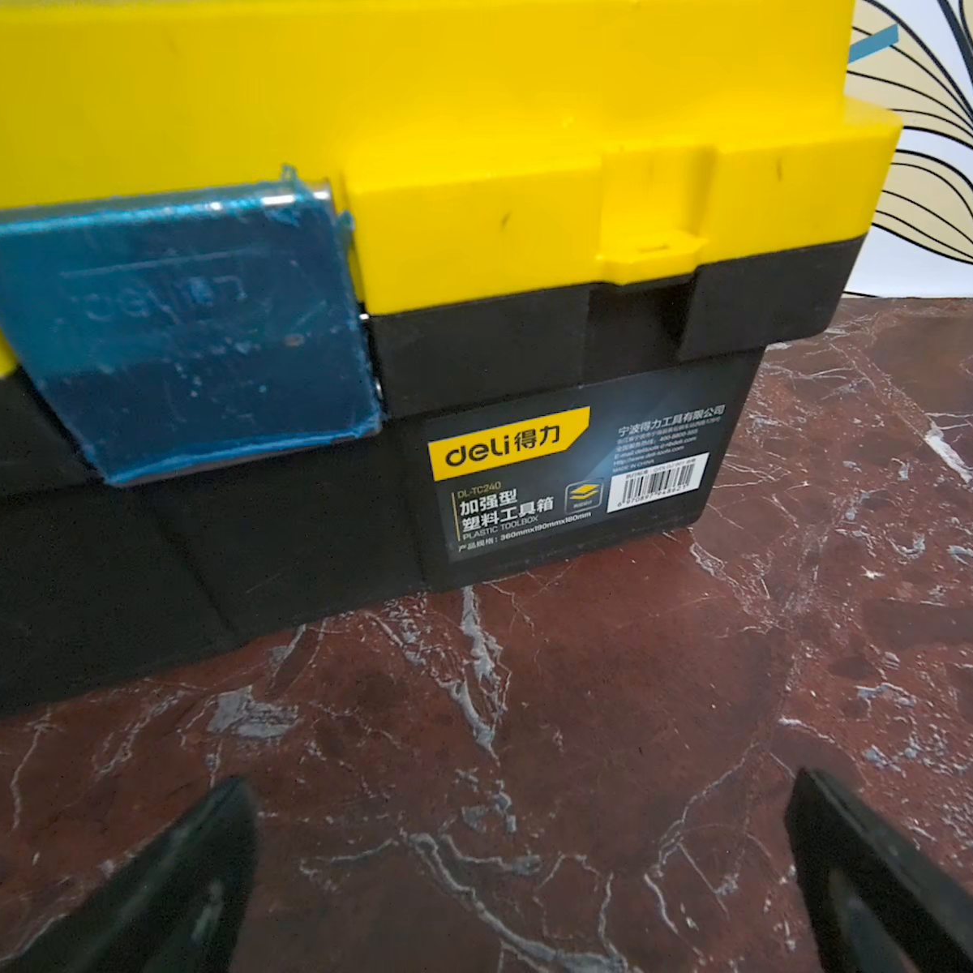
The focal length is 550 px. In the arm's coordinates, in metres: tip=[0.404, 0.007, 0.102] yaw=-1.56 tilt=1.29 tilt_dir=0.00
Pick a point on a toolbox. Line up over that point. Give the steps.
Toolbox: pixel (257, 315)
Going straight down, the gripper lands at: (515, 918)
Gap right in the image ≈ -0.056 m
Gap up in the image ≈ 0.071 m
Image right, in the arm's axes = (cos(yaw), sin(yaw)) = (cos(-1.56), sin(-1.56)) = (0.011, -1.000)
Image up, in the arm's axes = (-sin(yaw), cos(yaw)) = (1.000, 0.011)
Move = gap right × image right + gap up × image up = -0.056 × (0.011, -1.000) + 0.071 × (1.000, 0.011) = (0.070, 0.057) m
New position = tip + move = (0.404, 0.007) + (0.070, 0.057) = (0.474, 0.064) m
Length of the move = √(0.070² + 0.057²) = 0.090 m
Lined up to begin with (within 0.02 m)? 0.090 ≥ 0.02, so no
